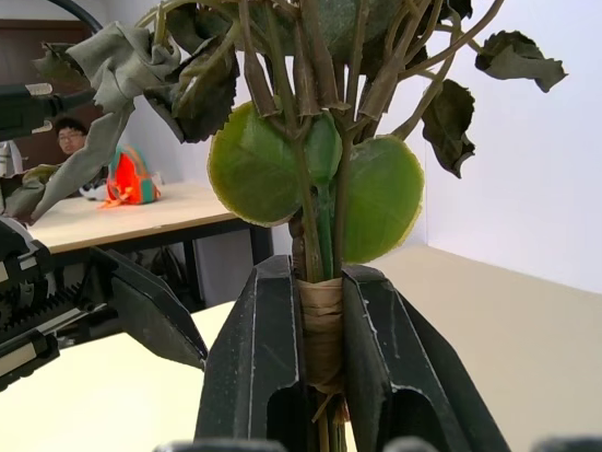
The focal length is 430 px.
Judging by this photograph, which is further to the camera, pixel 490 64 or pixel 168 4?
pixel 490 64

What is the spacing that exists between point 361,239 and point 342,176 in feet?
0.053

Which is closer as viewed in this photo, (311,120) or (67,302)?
(311,120)

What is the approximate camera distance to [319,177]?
9.4 centimetres

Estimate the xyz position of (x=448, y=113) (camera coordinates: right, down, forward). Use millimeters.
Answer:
(42, -32, 125)

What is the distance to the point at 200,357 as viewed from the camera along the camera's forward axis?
133 mm

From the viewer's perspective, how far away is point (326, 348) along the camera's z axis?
3.41 inches

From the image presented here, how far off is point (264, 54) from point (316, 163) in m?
0.026

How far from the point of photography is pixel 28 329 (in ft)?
0.500

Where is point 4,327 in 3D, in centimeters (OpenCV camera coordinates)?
(-10.6, 3.6, 14.7)

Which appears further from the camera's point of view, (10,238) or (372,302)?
(10,238)

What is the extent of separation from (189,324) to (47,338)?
0.064 m

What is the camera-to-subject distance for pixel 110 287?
156mm

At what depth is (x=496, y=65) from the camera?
0.126 meters

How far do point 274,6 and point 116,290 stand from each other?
11.2 cm

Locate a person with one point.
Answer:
[72,139]

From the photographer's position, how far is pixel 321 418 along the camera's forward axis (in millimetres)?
89

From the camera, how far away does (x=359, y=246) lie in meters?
0.103
